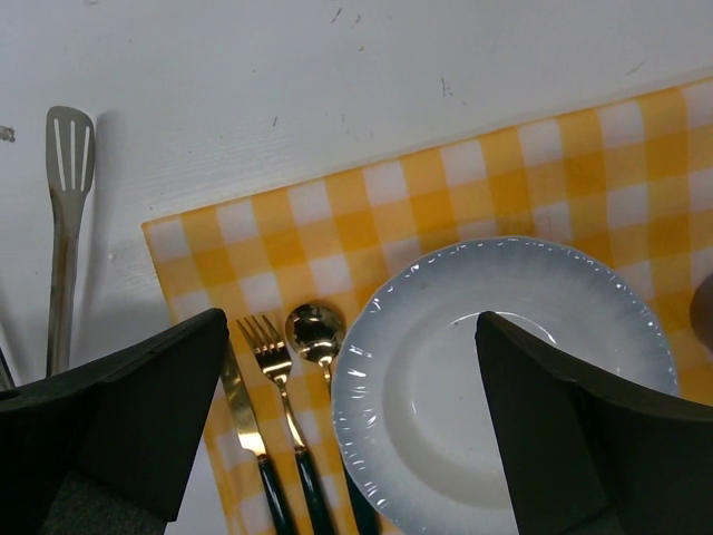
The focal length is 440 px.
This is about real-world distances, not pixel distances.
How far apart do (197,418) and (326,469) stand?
21.6 cm

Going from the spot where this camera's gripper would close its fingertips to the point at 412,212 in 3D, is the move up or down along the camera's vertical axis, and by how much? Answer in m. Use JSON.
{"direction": "up", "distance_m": 0.053}

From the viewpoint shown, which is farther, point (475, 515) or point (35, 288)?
point (35, 288)

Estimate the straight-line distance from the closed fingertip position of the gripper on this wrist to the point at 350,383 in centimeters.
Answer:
13.7

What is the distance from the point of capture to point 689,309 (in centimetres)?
28.7

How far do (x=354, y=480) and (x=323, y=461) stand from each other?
4.6 cm

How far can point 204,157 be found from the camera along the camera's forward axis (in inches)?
11.94

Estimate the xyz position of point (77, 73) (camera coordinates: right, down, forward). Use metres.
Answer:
(-0.203, -0.134, 0.303)

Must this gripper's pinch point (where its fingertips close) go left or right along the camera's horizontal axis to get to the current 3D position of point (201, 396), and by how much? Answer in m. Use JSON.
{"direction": "left", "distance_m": 0.044}

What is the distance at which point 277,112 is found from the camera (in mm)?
297

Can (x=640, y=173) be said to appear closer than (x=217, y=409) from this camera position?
Yes

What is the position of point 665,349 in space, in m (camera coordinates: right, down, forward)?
(0.179, 0.051, 0.258)

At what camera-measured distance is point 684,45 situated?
10.83 inches

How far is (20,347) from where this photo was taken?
0.327 m

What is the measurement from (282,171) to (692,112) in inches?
10.23

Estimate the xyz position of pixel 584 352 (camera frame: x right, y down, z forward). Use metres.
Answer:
(0.141, 0.057, 0.282)

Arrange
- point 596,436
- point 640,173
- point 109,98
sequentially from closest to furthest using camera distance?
1. point 596,436
2. point 640,173
3. point 109,98

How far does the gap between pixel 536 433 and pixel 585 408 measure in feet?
0.083

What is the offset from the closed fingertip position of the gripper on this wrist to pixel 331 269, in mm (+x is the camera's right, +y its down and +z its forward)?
(-18, -16, 147)

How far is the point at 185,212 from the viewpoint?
298 mm

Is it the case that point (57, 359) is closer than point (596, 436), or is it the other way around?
point (596, 436)

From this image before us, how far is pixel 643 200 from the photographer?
0.274 meters

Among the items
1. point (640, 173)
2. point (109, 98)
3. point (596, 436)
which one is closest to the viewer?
point (596, 436)

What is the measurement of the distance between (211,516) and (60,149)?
0.293 m

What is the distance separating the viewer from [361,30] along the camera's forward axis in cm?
28.8

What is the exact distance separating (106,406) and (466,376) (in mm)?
247

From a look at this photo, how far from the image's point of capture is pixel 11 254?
12.60 inches
